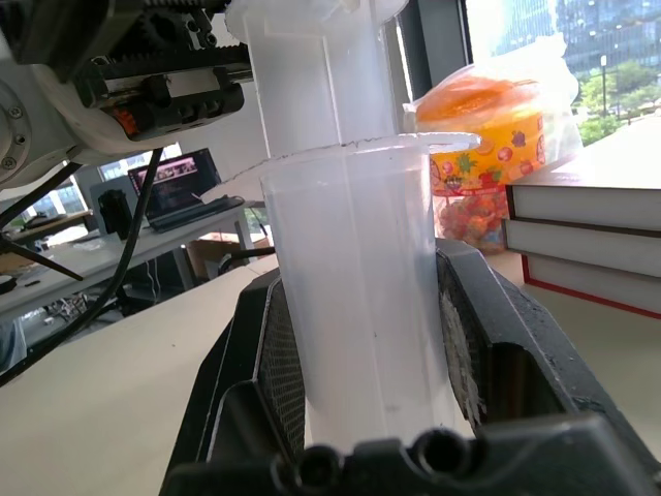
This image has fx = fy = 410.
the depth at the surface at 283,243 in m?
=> ~0.082 m
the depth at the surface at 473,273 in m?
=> ~0.075 m
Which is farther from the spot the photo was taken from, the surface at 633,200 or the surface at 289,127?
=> the surface at 633,200
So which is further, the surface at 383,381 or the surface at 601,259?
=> the surface at 601,259
